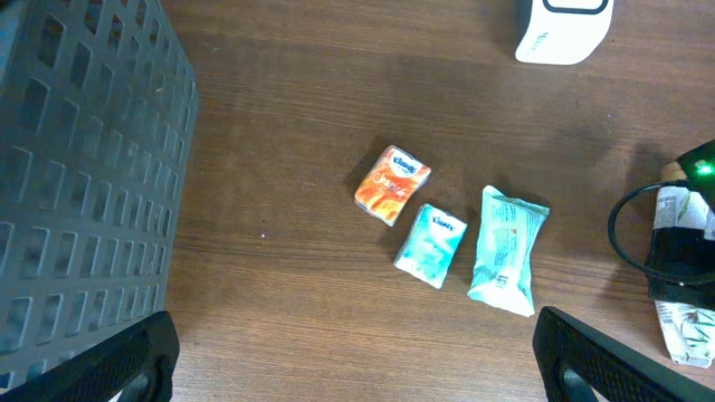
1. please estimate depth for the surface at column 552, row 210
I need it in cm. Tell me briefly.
In camera coordinates, the surface at column 552, row 210 has a depth of 42.0 centimetres.
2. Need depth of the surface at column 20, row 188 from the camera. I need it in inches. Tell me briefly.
The surface at column 20, row 188 has a depth from the camera of 7.0 inches.
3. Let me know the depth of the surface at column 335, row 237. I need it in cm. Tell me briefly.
Along the camera's viewing axis, the surface at column 335, row 237 is 40.6 centimetres out.
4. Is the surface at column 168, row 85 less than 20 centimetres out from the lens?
No
